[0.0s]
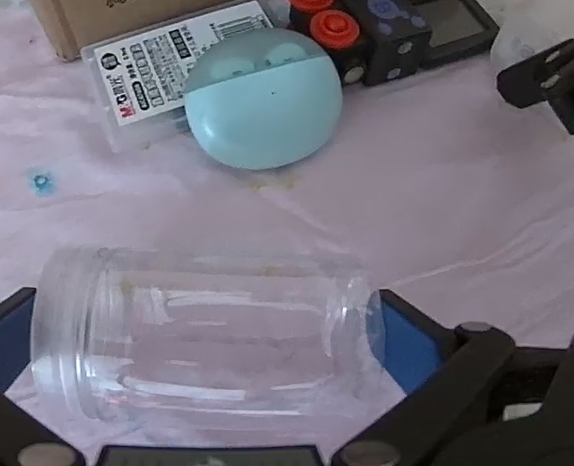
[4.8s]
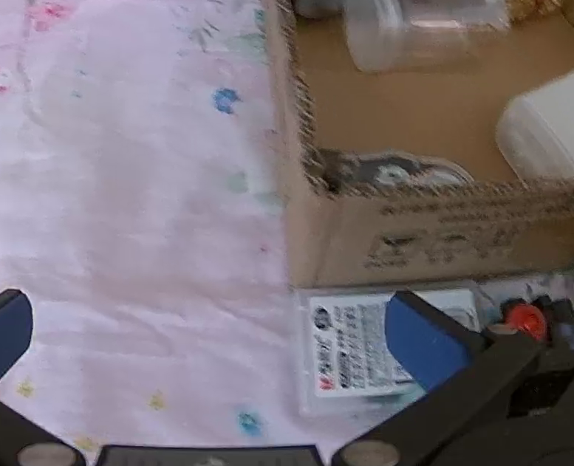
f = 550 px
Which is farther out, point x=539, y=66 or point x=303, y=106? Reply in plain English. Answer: Looks like point x=539, y=66.
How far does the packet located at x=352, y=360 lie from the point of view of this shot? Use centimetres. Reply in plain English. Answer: Roughly 22 centimeters.
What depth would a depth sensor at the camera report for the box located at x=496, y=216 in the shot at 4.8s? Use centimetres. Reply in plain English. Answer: Estimated at 20 centimeters.
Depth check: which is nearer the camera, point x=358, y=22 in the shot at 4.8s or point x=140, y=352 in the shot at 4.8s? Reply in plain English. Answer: I'd say point x=140, y=352 in the shot at 4.8s.
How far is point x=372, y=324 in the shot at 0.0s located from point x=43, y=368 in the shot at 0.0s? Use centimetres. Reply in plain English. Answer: Roughly 8 centimeters.
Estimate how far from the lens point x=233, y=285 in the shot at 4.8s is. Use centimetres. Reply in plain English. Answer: Roughly 24 centimeters from the viewpoint.
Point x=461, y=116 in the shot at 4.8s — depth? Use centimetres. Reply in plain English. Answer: Looks like 29 centimeters.
